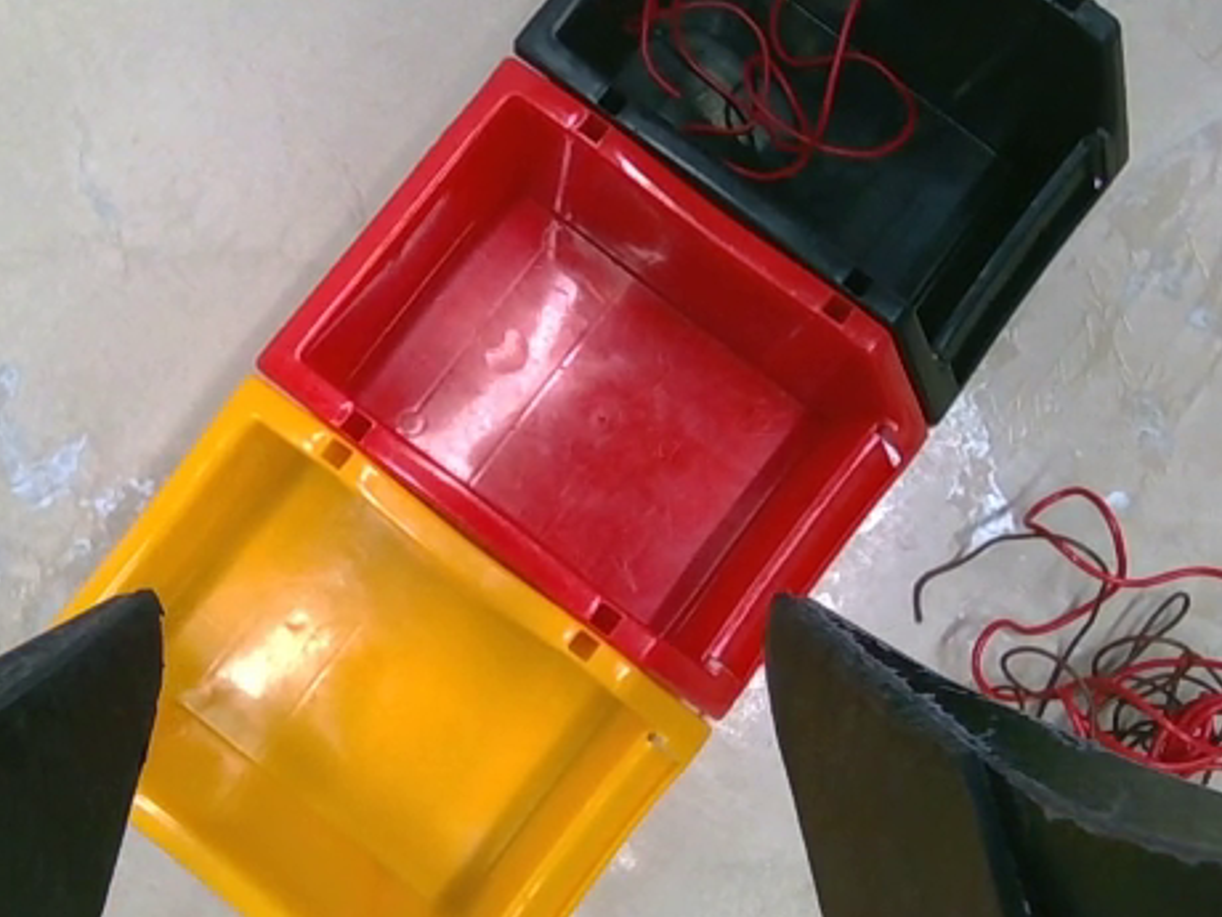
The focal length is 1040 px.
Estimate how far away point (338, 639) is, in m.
0.364
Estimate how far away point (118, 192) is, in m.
0.379
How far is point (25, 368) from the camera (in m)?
0.373
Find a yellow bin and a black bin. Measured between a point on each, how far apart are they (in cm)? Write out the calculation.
Yellow bin: pixel (402, 764), depth ≈ 36.1 cm
Black bin: pixel (939, 232), depth ≈ 38.2 cm
Difference in the image plane ≈ 27.3 cm
Depth difference = 38.2 − 36.1 = 2.1 cm
Distance = √(difference in the image plane² + depth difference²) = √(27.3² + 2.1²) = 27.4 cm
